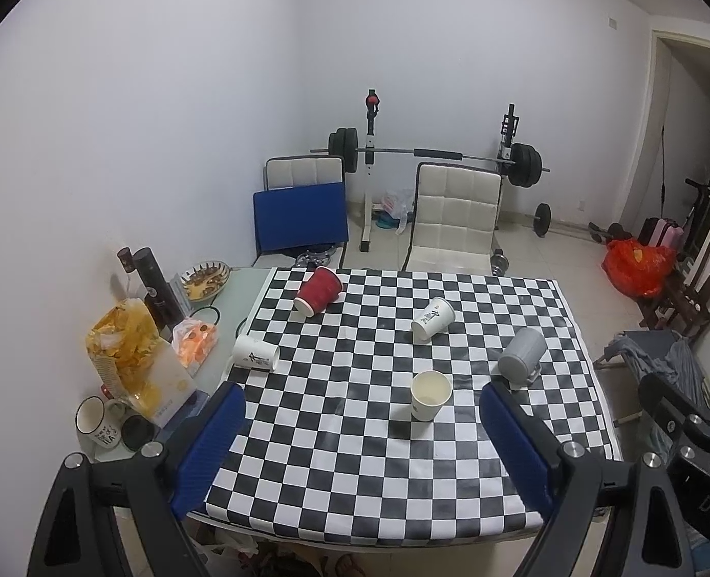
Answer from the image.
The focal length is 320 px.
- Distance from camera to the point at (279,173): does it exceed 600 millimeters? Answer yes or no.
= Yes.
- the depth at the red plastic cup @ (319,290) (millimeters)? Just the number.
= 754
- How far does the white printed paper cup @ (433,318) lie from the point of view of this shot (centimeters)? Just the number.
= 68.1
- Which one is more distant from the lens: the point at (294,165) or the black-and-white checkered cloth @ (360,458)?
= point at (294,165)
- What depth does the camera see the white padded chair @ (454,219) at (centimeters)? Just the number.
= 140.5
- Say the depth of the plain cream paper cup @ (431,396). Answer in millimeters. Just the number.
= 524
